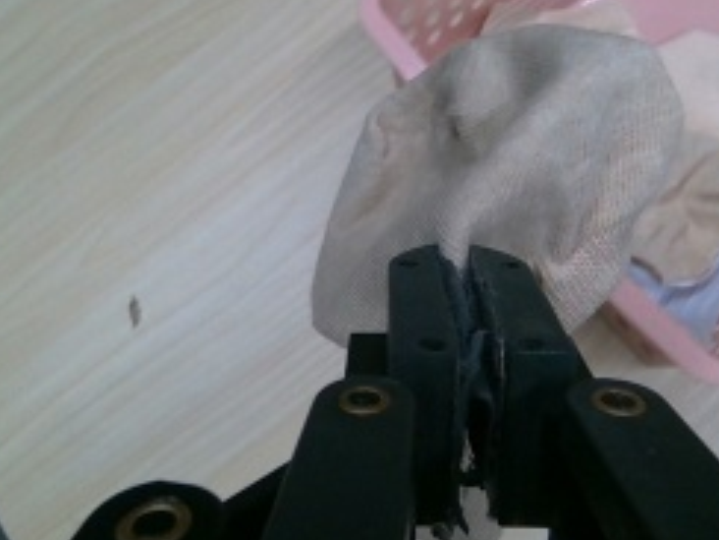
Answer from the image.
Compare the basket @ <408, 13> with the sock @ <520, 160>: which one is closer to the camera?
That would be the sock.
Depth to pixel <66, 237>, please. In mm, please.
349 millimeters.
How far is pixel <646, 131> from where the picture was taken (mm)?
Roughly 133 millimeters.
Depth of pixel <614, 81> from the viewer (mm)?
Close to 130 millimeters.
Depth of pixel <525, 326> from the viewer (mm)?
Maybe 86 millimeters.
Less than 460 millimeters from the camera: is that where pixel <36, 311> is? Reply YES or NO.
YES
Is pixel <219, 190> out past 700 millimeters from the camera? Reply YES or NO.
NO
